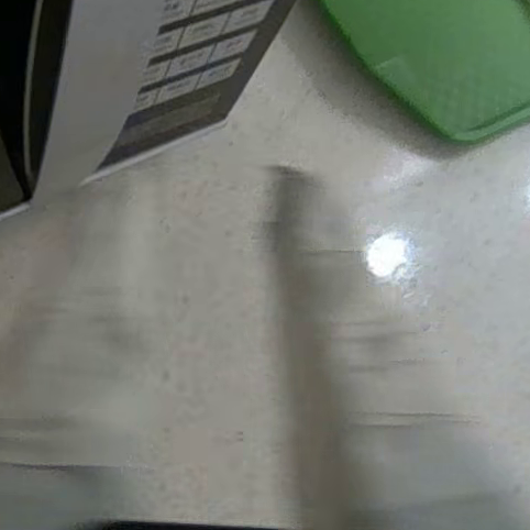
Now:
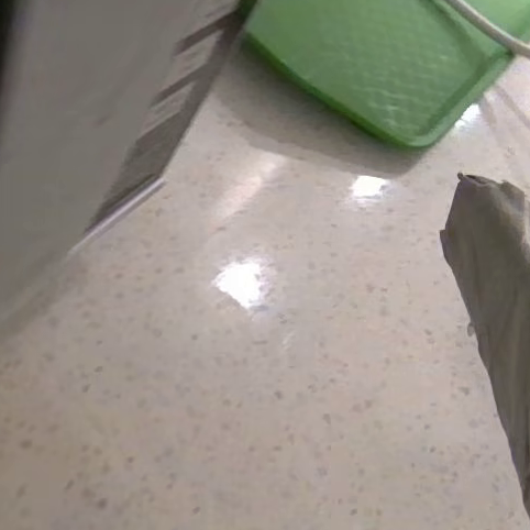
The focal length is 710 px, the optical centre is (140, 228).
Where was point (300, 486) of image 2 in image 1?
[270, 346]
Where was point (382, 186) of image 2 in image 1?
[421, 165]
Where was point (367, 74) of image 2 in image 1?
[446, 73]
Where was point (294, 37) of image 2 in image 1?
[389, 33]
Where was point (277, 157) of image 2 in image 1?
[339, 125]
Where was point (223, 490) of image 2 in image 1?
[215, 331]
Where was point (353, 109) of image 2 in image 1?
[415, 99]
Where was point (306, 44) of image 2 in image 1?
[398, 40]
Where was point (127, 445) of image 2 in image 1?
[159, 285]
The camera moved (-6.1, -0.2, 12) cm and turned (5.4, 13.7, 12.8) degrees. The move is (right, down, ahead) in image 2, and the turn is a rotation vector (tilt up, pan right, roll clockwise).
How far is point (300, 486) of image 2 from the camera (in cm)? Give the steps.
In image 1: (270, 346)
Lens distortion: small
With the camera's turn undone = (270, 346) rotated by (-5.4, -13.7, -12.8) degrees = (131, 400)
Disparity in x = 131 - 300 = -169 px
Pixels from centre = 131 - 140 = -9 px
Depth = (focal length * move right - pixels from centre * move ahead) / disparity = (710 * (-6.1) - (-9) * 12) / (-169) = (-4331 - (-108)) / (-169) = -4223 / (-169) = 25.0 cm
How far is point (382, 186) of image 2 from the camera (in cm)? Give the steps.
In image 1: (421, 165)
Lens distortion: small
With the camera's turn undone = (421, 165) rotated by (-5.4, -13.7, -12.8) degrees = (226, 195)
Disparity in x = 226 - 382 = -156 px
Pixels from centre = 226 - 140 = 86 px
Depth = (focal length * move right - pixels from centre * move ahead) / disparity = (710 * (-6.1) - 86 * 12) / (-156) = (-4331 - 1032) / (-156) = -5363 / (-156) = 34.4 cm
